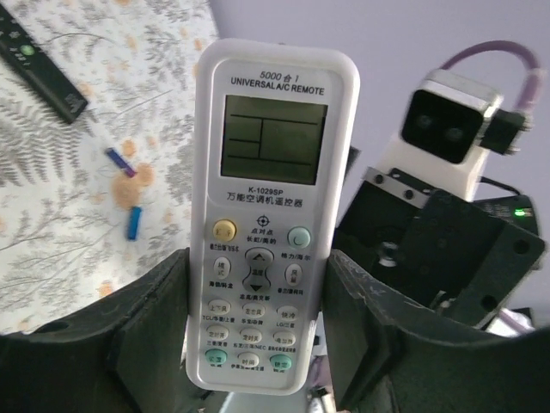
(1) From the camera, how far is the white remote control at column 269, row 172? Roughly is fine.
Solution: It's about 116 millimeters away.
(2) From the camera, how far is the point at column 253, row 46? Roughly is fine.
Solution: It's about 106 millimeters away.
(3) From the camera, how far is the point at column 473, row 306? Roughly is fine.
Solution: It's about 184 millimeters away.
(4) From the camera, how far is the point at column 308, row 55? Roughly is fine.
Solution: It's about 107 millimeters away.
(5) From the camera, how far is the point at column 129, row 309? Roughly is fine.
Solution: It's about 83 millimeters away.
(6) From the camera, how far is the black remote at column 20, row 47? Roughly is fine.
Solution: It's about 329 millimeters away.
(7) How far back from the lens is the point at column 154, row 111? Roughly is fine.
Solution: 507 millimeters or so.
